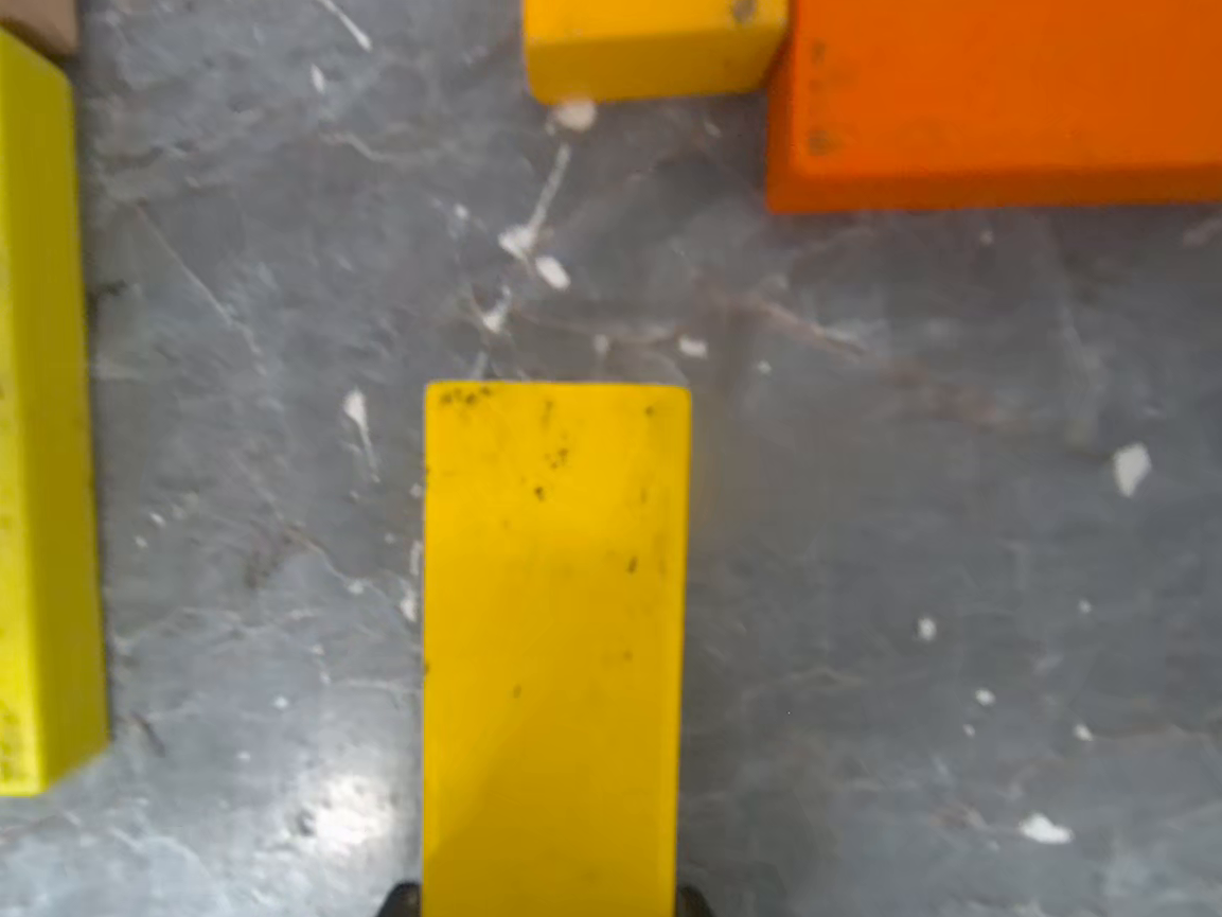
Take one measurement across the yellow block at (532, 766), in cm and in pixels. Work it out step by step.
Physical span ≈ 2.9 cm
Edges: (424, 765), (676, 768)
Span in pixels = √((676 - 424)² + (768 - 765)²) = 252 px
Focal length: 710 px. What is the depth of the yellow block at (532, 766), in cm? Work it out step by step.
Distance = focal length · physical span / span in pixels = 710 · 2.9 / 252 = 8.2 cm
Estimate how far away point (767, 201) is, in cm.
9.2
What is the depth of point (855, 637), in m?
0.10
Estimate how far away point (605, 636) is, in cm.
8.0
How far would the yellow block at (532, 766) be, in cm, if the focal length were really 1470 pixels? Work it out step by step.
Distance = focal length · physical span / span in pixels = 1470 · 2.9 / 252 = 16.9 cm
